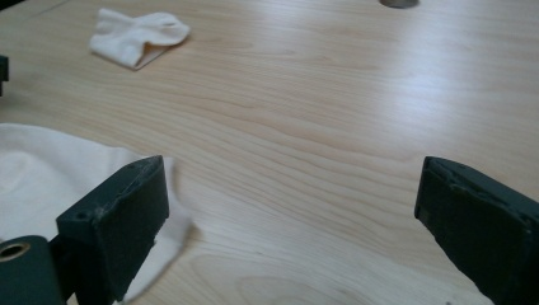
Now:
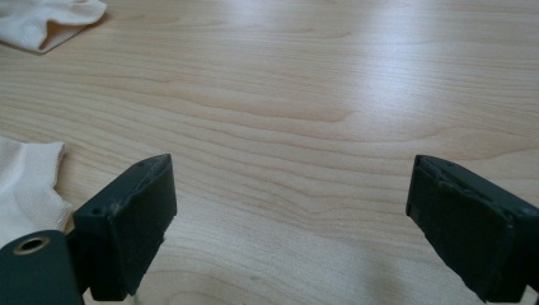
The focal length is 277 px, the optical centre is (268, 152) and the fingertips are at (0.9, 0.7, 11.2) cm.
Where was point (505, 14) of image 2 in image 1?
out of view
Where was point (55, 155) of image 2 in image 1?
[169, 169]
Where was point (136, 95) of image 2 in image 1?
[224, 118]
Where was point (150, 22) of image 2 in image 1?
[226, 46]
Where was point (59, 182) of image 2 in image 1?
[175, 193]
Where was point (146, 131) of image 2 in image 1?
[238, 153]
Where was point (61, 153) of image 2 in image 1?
[173, 167]
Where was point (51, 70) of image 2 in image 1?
[146, 86]
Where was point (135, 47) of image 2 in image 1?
[217, 71]
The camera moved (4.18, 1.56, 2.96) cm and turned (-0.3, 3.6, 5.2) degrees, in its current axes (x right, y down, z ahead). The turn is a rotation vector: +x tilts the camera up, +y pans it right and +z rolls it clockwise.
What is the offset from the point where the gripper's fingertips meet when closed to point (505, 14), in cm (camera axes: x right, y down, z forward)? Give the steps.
Match in image 1: out of view, so can't triangulate
Estimated depth ≈ 23.3 cm
Right of the camera = (x - centre x) × depth / focal length = (505 - 268) × 23.3 / 277 = 19.9 cm
Down from the camera = (y - centre y) × depth / focal length = (14 - 152) × 23.3 / 277 = -11.6 cm
Offset = (right, down, depth) - fingertips = (19.9, -11.6, 23.3) - (0.9, 0.7, 11.2) = (19.0, -12.3, 12.1) cm
Would the fingertips close on that exact spot? no
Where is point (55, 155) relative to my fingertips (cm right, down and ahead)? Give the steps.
Match in image 1: (169, 169)
Lens distortion: small
With the camera's turn undone = (169, 169) rotated by (0.3, -3.6, -5.2) degrees = (151, 178)
Disparity in x = 151 - 55 = 96 px
Pixels from centre = 151 - 268 = -117 px
Depth = (focal length × move right - pixels from centre × move ahead) / disparity = (277 × 4.18 - (-117) × 2.96) / 96 = (1157.86 - (-346.32)) / 96 = 1504.18 / 96 = 15.7 cm
Right of the camera = (x - centre x) × depth / focal length = (55 - 268) × 15.7 / 277 = -12.1 cm
Down from the camera = (y - centre y) × depth / focal length = (155 - 152) × 15.7 / 277 = 0.2 cm
Offset = (right, down, depth) - fingertips = (-12.1, 0.2, 15.7) - (0.9, 0.7, 11.2) = (-13.0, -0.5, 4.5) cm
Would the fingertips close on that exact spot? no
